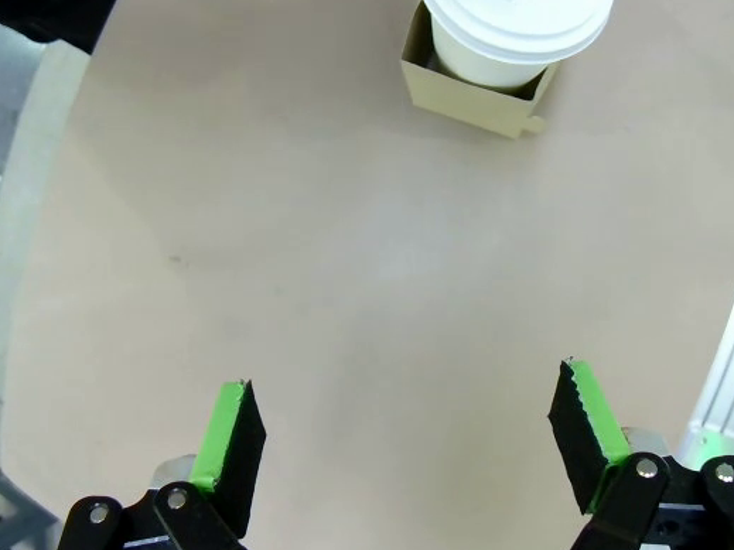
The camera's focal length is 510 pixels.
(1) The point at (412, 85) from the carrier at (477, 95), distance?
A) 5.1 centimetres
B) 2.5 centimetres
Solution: A
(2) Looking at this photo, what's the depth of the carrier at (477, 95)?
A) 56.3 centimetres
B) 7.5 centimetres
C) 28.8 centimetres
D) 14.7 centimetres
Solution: C
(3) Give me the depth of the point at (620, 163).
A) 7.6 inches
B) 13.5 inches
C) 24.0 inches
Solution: B
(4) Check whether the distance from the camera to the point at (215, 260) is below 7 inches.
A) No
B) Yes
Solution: A
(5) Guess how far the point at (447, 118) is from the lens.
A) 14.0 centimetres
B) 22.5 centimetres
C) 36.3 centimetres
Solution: C
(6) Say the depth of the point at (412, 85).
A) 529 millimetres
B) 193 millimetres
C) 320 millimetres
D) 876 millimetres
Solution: C
